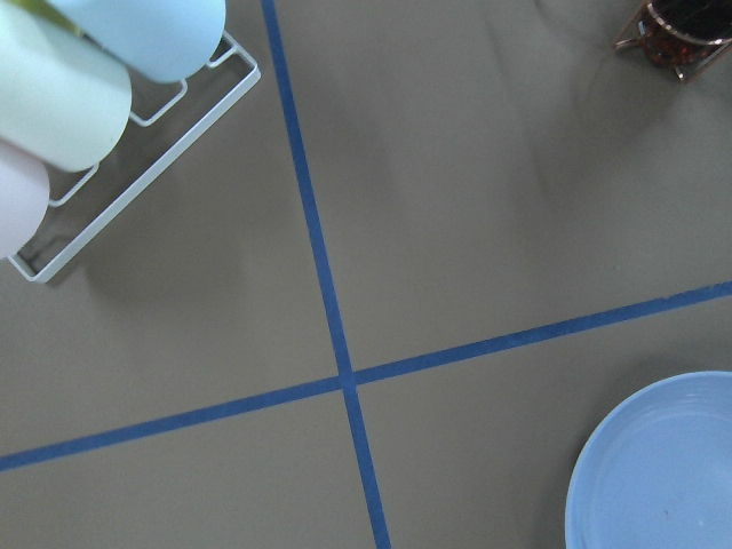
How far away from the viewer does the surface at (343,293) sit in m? 0.385 m
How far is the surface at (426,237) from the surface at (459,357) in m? 0.090 m
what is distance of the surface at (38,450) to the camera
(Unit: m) 0.376 m
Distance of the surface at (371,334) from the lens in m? 0.380 m
